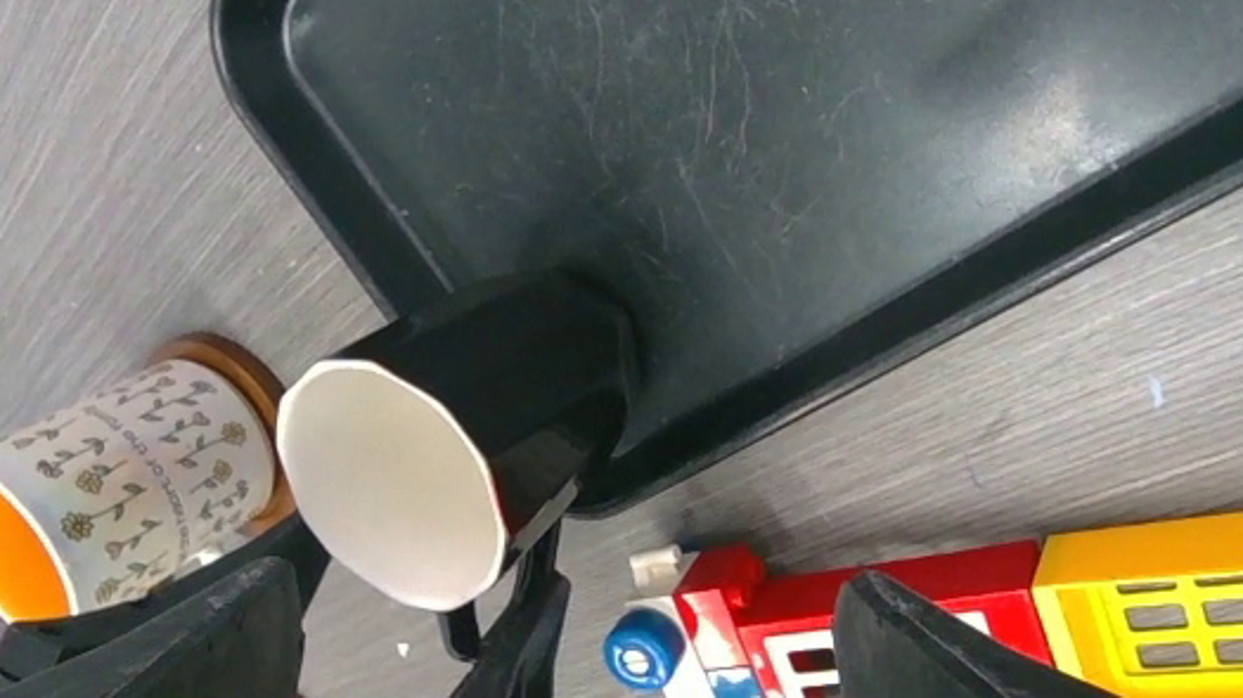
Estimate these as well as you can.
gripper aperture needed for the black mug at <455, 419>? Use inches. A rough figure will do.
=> 3 in
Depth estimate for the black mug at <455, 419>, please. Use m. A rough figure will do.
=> 0.28 m
